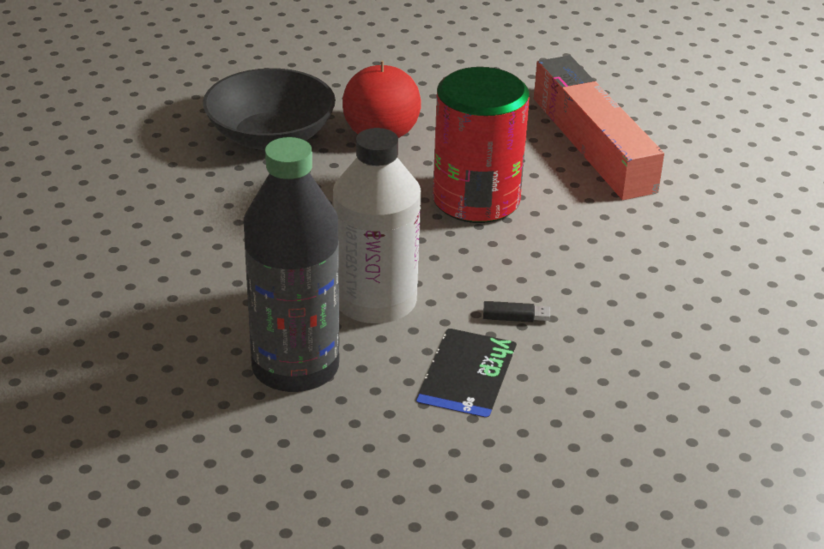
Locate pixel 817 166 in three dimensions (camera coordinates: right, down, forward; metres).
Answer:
(0.358, -0.095, 1.279)

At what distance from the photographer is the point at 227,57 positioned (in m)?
1.41

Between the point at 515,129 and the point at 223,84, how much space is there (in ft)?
0.99

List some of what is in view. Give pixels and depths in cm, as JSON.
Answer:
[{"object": "can", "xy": [480, 143], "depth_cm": 114.6}, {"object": "bowl", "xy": [269, 105], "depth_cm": 132.4}]

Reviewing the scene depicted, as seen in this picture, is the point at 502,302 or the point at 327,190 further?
the point at 327,190

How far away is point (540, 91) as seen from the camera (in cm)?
134.2

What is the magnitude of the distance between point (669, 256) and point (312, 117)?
0.35 meters

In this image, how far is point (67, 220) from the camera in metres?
1.19

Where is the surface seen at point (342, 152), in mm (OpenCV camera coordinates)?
(-62, -108, 1279)

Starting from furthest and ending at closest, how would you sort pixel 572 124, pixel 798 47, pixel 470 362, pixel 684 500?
pixel 798 47, pixel 572 124, pixel 470 362, pixel 684 500

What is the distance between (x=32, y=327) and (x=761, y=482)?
536 millimetres

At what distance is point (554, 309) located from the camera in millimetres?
1108

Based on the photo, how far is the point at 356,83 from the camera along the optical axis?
1.26 metres

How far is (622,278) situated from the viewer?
3.745 feet

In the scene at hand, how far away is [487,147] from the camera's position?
45.19 inches

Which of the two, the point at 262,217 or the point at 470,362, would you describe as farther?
the point at 470,362

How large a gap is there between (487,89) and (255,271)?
0.28 meters

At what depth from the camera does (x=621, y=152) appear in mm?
1212
